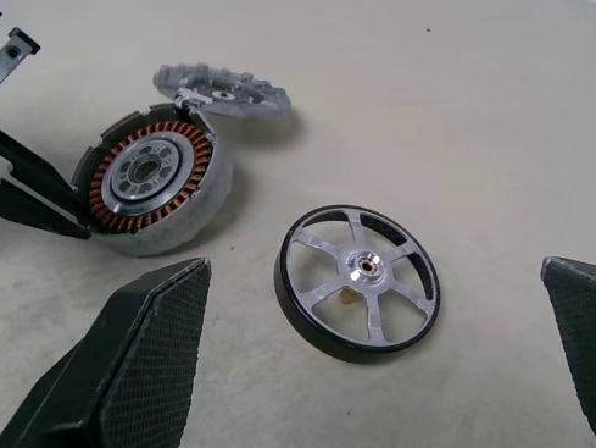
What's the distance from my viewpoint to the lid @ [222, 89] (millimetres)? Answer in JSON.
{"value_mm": 303}
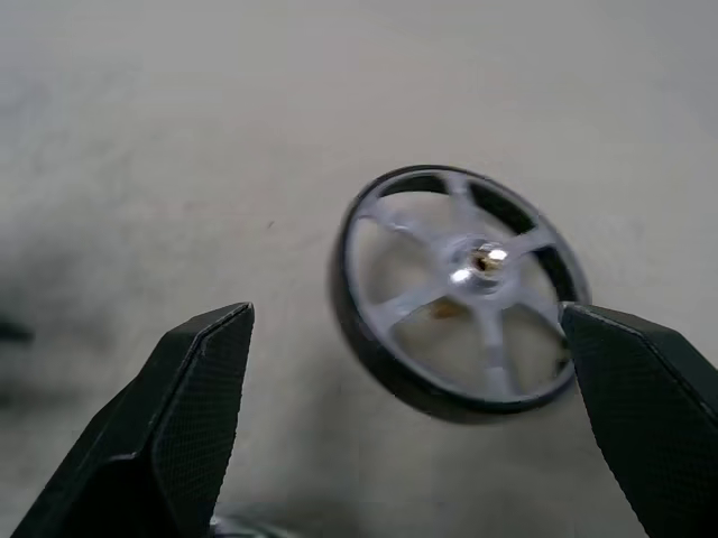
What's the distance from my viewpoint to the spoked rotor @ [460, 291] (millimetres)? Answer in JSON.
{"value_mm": 138}
